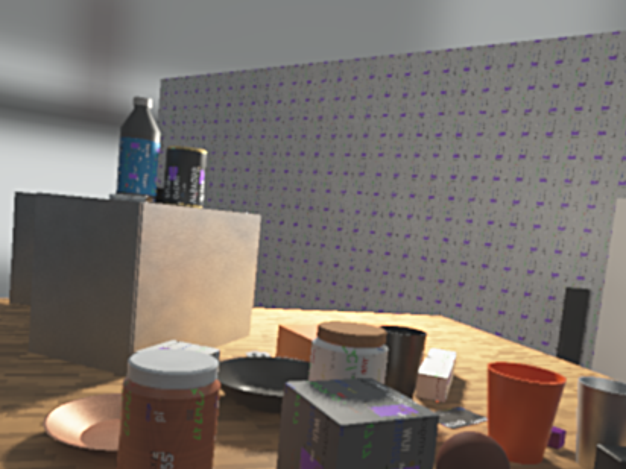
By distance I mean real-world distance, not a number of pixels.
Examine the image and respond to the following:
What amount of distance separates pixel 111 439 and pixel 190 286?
36.1cm

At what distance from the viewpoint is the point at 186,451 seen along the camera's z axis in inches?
15.73

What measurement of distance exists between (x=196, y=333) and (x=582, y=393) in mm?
593

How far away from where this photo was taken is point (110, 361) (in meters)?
0.763

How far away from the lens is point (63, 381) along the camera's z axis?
70.2 centimetres

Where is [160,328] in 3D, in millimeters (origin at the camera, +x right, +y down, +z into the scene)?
(-235, 146, 805)

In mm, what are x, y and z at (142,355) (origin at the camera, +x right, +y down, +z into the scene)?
(-141, 101, 431)

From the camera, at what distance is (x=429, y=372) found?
789mm

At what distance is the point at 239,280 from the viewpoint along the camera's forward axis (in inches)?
40.28

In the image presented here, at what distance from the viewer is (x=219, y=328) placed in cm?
97.0

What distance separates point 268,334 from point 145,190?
0.401m

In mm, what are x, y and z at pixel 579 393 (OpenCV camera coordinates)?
(304, 183, 596)

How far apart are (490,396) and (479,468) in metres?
0.166

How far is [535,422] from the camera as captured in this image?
1.875 feet

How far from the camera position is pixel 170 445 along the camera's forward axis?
39.4 centimetres

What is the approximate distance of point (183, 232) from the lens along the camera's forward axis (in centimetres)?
83.9
